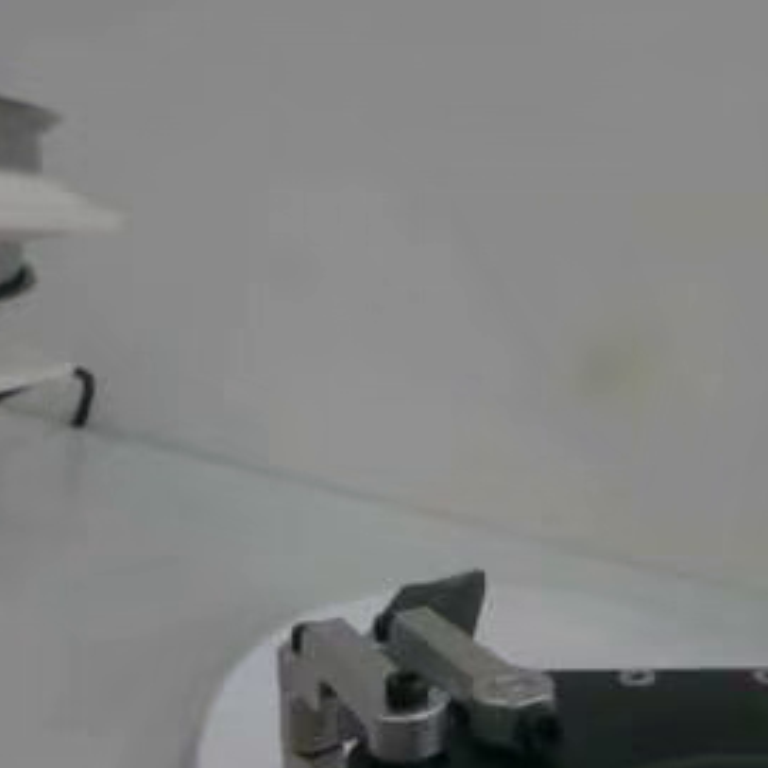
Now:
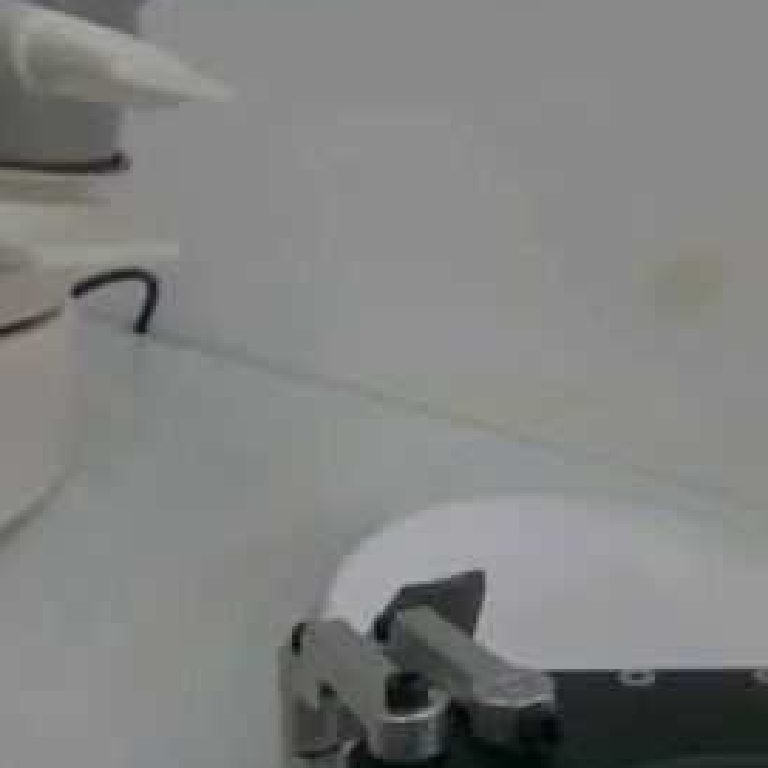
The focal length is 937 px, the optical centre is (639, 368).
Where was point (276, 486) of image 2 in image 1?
[194, 580]
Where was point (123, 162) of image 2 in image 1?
[27, 282]
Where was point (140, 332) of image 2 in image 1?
[76, 427]
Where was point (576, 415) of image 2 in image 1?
[509, 494]
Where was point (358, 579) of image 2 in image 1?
[250, 679]
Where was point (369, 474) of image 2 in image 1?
[292, 564]
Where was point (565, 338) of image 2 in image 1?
[495, 420]
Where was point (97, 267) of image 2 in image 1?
out of view
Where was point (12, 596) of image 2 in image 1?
out of view
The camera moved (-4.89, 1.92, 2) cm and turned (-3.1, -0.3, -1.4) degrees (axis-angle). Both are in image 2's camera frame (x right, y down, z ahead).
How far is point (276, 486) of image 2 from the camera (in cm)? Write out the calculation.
Same point in image 1: (194, 580)
Lens distortion: small
With the camera's turn undone = (194, 580) rotated by (3.1, 0.3, 1.4) degrees = (200, 516)
Shift in x = 200 - 276 = -76 px
Pixels from centre = 200 - 639 = -439 px
Depth = (focal length × move right - pixels from centre × move ahead) / shift = (937 × (-4.89) - (-439) × 2) / (-76) = (-4581.93 - (-878)) / (-76) = -3703.93 / (-76) = 48.7 cm
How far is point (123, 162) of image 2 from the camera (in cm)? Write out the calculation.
Same point in image 1: (27, 282)
Lens distortion: small
With the camera's turn undone = (27, 282) rotated by (3.1, 0.3, 1.4) degrees = (33, 216)
Shift in x = 33 - 123 = -90 px
Pixels from centre = 33 - 639 = -606 px
Depth = (focal length × move right - pixels from centre × move ahead) / shift = (937 × (-4.89) - (-606) × 2) / (-90) = (-4581.93 - (-1212)) / (-90) = -3369.93 / (-90) = 37.4 cm
